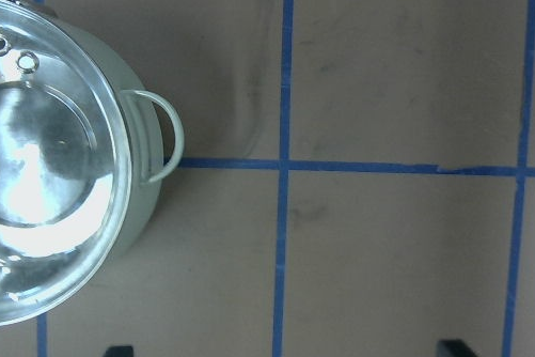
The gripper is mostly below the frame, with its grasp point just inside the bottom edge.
[request] The gripper should point straight at the lid at pixel x=18, y=158. How far must it move in each in-plane direction? No need to be exact. Tell me briefly.
[reply] About 0.20 m left and 0.04 m up.
[request] With 0.5 m more along my pointing direction, would I still be short of the lid at pixel x=18, y=158? Yes or no?
[reply] no
